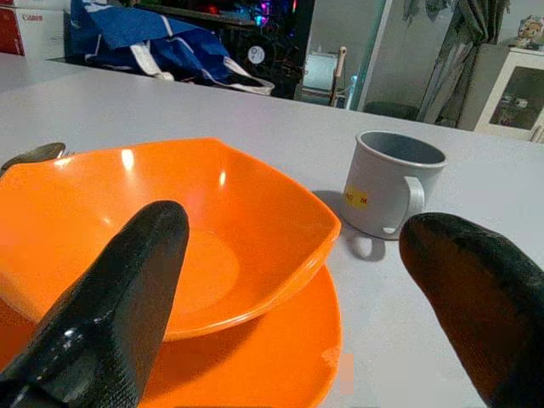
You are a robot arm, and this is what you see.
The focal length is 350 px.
### Let me know the depth of the surface at (147, 327).
7.1 cm

### How far away from the viewer does the surface at (51, 147) sit?
34.2 cm

### What's the distance from my viewpoint to the surface at (264, 25)?
112.7 cm

### depth from camera for the surface at (152, 351)
7.5 cm

